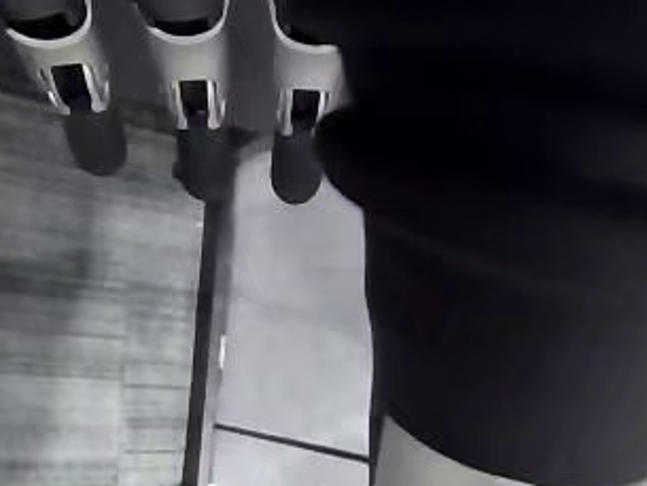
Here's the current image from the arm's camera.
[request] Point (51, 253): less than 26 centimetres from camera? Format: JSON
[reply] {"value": false}
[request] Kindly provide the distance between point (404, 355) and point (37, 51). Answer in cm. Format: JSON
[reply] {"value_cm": 10.5}
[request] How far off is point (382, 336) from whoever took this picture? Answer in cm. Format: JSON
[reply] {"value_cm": 6.6}
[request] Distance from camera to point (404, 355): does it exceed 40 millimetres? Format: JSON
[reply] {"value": true}
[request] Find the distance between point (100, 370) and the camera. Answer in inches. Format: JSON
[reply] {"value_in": 25.3}
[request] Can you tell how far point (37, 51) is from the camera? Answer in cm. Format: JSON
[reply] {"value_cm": 13.0}
